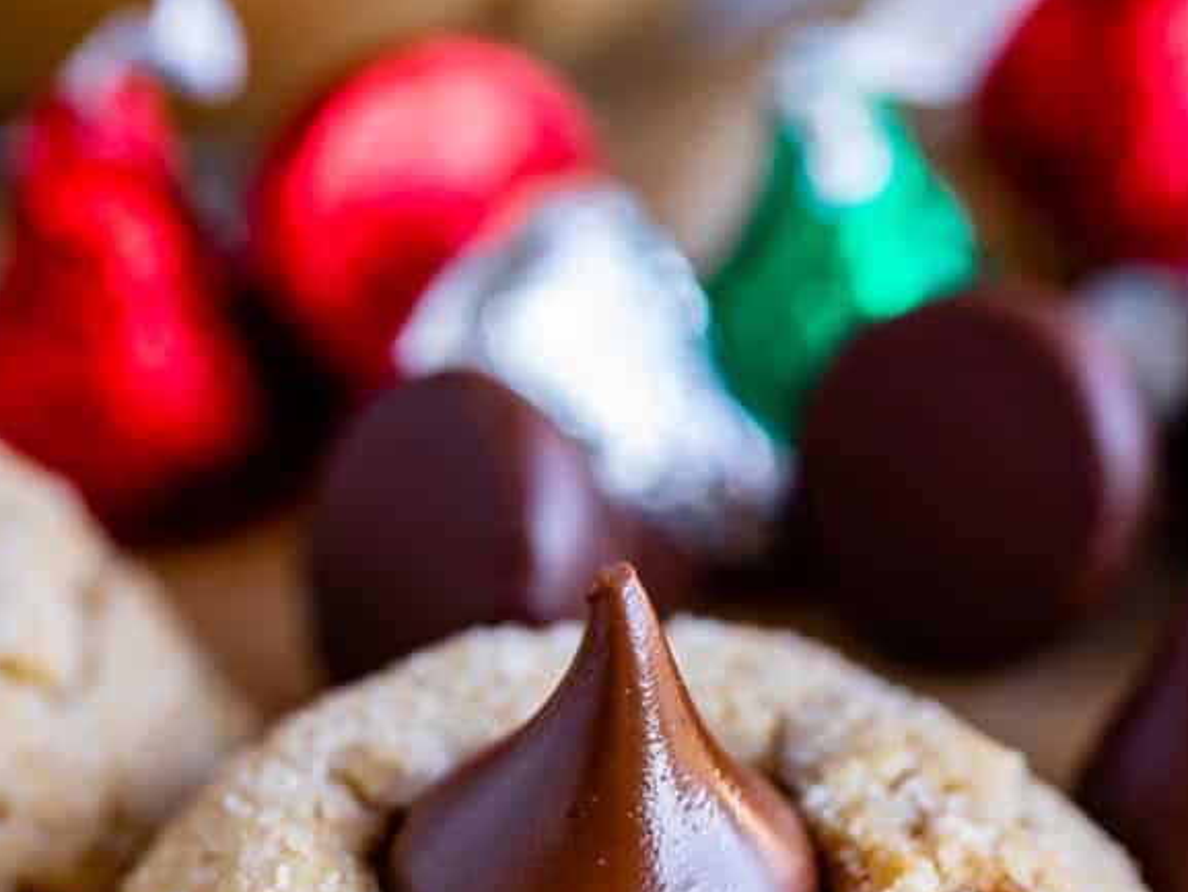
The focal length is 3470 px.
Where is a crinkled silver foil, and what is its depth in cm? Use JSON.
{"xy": [612, 363], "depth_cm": 21.4}
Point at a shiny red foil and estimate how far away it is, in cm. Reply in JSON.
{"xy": [110, 314], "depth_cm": 22.4}
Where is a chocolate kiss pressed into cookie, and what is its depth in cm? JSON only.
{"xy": [608, 831], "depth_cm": 16.2}
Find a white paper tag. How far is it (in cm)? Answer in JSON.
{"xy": [946, 7], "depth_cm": 24.2}
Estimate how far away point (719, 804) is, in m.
0.164
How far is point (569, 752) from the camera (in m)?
0.163
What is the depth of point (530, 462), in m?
0.197
